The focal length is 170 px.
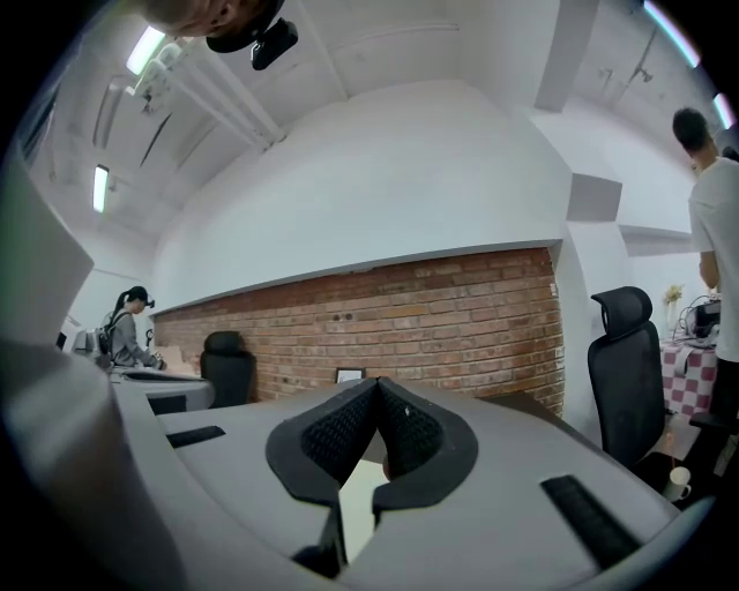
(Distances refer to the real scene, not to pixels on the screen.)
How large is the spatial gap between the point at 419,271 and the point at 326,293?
502 mm

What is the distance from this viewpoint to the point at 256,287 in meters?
0.95

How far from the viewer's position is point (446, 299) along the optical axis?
2.494 feet

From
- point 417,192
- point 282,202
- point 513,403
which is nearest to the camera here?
point 513,403

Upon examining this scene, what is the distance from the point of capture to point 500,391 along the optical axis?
629mm

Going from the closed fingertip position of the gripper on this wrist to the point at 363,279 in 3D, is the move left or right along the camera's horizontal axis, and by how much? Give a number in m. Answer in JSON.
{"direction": "left", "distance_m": 0.070}

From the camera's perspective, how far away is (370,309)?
84.4cm

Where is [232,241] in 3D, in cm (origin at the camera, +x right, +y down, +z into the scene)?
(-108.5, -39.4, 104.5)

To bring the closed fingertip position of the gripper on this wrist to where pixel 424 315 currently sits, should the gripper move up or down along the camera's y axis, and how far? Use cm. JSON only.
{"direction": "down", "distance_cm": 4.3}

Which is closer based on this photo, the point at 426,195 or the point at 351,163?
the point at 426,195

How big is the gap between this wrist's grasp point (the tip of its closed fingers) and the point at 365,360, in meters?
0.76

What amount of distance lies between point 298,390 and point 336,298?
58.9cm

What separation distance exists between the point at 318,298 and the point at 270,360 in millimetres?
528

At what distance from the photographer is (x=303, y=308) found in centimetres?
94.4

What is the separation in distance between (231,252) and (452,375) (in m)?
1.58

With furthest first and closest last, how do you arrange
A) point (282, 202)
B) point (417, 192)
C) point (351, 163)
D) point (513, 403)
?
1. point (282, 202)
2. point (351, 163)
3. point (417, 192)
4. point (513, 403)

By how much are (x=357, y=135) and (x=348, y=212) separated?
0.63 metres

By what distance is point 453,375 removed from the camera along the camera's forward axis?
0.70m

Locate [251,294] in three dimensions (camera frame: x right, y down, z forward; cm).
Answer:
(-90.9, 0.2, 108.2)

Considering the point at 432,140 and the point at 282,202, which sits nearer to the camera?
the point at 432,140

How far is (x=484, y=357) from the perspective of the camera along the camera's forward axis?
26.67 inches

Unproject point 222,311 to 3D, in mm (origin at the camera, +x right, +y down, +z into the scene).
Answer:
(-1304, 138, 1164)

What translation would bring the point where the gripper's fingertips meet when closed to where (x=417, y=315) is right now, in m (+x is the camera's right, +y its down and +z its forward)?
(0.186, 0.044, 0.676)

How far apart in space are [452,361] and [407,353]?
0.21 meters

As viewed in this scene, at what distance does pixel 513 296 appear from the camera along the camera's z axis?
2.235 ft

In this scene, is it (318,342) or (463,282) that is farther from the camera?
(318,342)

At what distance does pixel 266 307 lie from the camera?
1.02m
